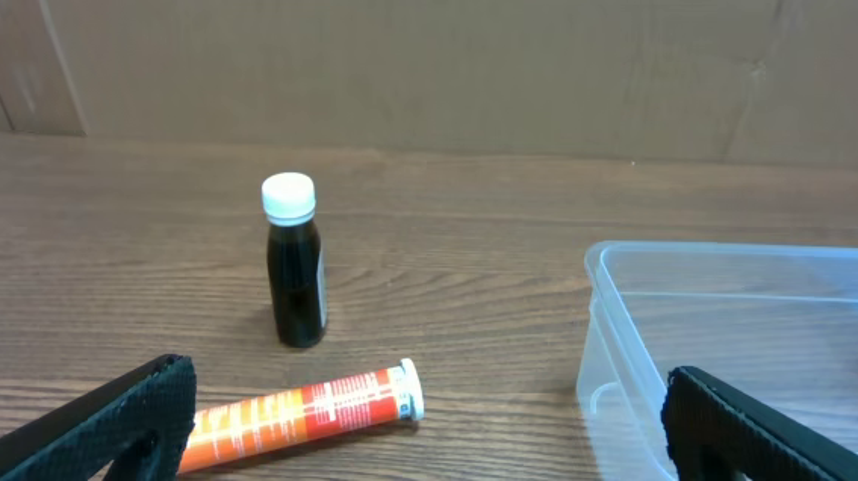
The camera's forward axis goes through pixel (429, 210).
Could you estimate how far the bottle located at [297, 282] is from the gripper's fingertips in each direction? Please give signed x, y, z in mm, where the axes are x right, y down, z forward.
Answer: -79, 9, 203
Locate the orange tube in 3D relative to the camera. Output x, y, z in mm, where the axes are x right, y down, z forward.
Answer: -82, 107, 248
